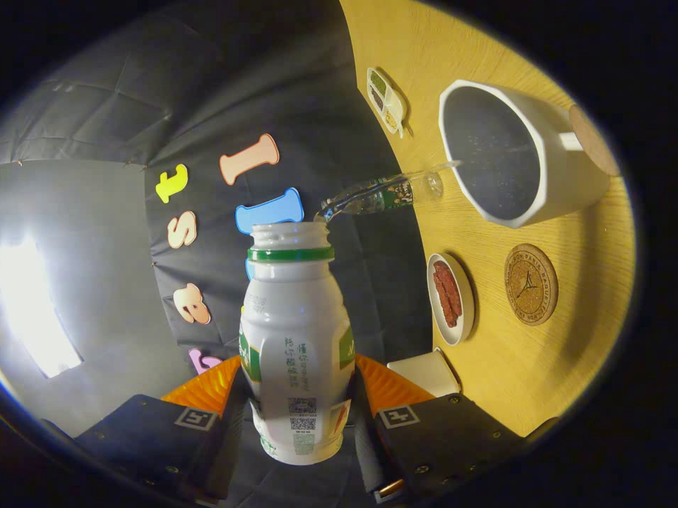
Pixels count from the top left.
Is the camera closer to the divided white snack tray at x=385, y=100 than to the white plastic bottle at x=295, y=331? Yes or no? No.
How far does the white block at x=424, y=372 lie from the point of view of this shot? Around 39.8 cm.
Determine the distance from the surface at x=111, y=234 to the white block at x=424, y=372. Around 153.2 cm.
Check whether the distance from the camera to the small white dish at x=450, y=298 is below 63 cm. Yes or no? Yes.
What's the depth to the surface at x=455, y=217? Around 34.3 cm.
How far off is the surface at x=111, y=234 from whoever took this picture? Around 80.9 cm.
